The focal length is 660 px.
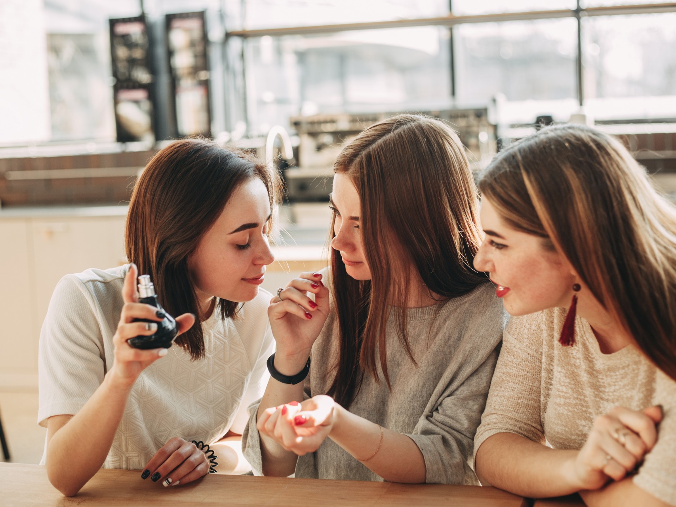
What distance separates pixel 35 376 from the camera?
3.91 m

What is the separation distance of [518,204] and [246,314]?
75cm

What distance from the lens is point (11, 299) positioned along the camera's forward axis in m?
3.93

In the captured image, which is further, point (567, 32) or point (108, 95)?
point (108, 95)

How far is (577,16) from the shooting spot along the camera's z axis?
3179 mm

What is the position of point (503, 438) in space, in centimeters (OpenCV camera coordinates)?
(26, 29, 102)

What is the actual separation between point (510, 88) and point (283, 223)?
1733mm

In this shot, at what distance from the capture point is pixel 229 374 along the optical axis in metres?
1.43

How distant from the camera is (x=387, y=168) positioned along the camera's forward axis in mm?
1232

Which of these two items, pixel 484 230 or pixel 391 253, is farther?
pixel 391 253

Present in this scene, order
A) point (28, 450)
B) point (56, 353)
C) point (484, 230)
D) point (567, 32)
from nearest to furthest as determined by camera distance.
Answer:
point (484, 230)
point (56, 353)
point (28, 450)
point (567, 32)

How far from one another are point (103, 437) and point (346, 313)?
0.52 meters

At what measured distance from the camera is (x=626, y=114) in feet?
12.7

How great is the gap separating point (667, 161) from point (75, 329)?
349 cm

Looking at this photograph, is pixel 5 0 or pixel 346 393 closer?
pixel 346 393

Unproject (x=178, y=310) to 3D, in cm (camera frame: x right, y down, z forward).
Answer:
(-32, 12, 135)

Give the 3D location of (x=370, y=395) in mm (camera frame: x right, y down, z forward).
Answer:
(64, 277, 1287)

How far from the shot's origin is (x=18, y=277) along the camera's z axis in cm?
392

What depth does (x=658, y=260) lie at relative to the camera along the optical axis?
0.86 metres

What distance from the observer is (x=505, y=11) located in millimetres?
3471

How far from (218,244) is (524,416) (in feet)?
2.18

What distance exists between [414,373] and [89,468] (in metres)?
0.58

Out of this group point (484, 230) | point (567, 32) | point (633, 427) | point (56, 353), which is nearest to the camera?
point (633, 427)
